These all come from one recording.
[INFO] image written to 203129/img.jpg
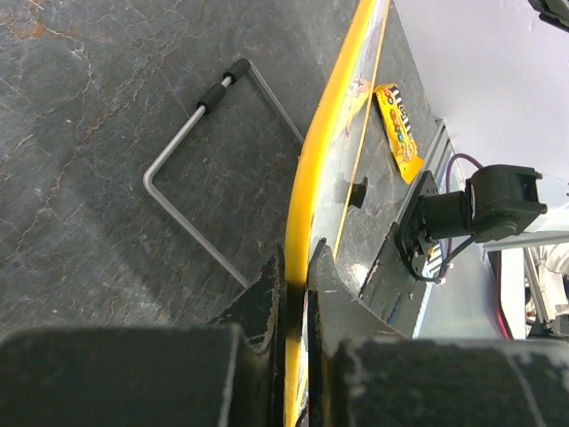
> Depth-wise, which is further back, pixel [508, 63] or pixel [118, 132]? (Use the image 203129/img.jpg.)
pixel [508, 63]
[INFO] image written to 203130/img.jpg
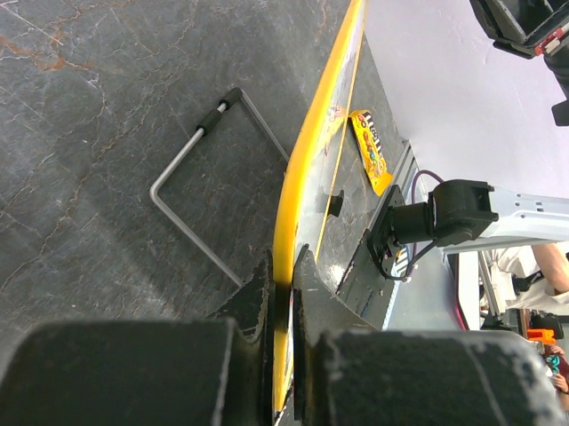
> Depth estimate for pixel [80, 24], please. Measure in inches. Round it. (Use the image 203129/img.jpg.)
~9 inches
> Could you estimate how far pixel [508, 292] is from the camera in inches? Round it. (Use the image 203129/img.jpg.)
~36 inches
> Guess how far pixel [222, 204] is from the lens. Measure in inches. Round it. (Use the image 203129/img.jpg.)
~11 inches
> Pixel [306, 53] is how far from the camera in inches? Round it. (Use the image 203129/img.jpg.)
~16 inches
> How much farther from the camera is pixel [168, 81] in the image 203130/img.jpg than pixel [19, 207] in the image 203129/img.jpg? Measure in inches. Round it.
3 inches
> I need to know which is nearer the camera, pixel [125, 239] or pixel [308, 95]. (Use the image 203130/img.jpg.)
pixel [125, 239]
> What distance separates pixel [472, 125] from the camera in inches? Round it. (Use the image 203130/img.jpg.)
~29 inches
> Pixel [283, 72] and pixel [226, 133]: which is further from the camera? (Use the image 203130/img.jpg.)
pixel [283, 72]
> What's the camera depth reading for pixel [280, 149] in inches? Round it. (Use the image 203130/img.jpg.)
~14 inches
